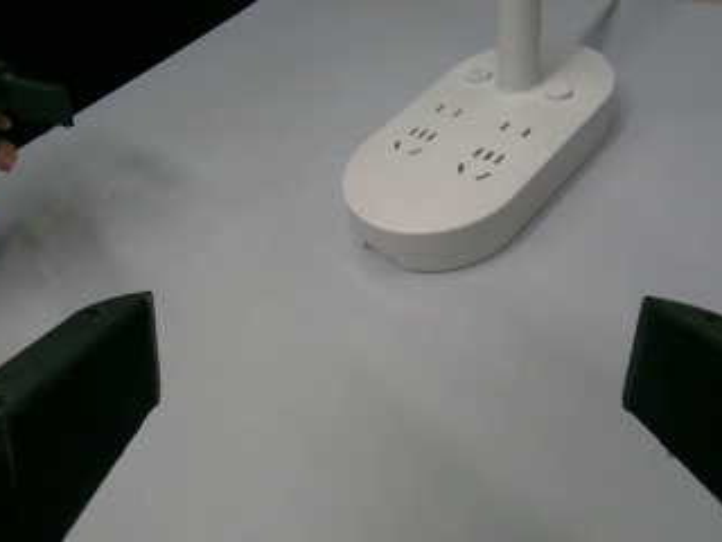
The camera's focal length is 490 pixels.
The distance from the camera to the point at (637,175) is 26 centimeters.
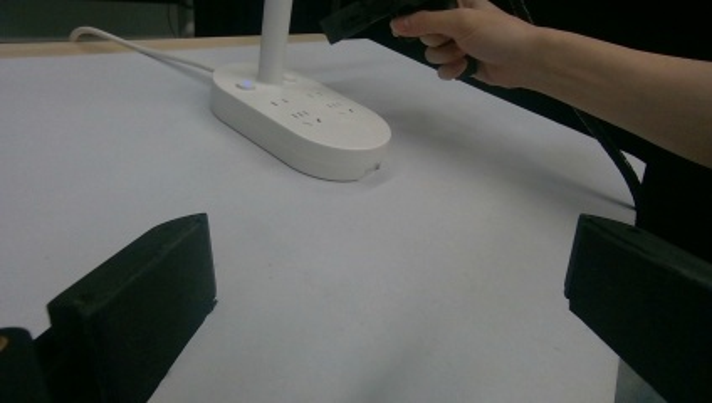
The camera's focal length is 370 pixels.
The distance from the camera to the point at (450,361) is 18 centimeters.
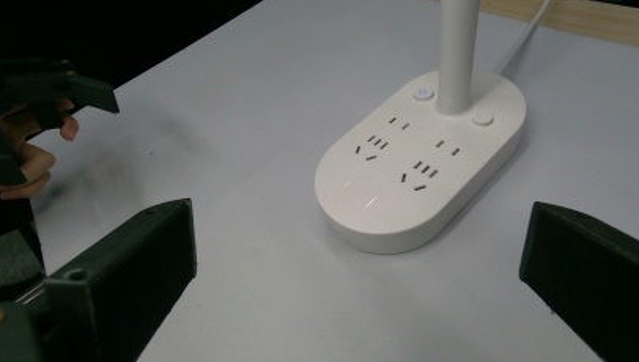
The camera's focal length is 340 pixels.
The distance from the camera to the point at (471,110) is 25 centimeters.
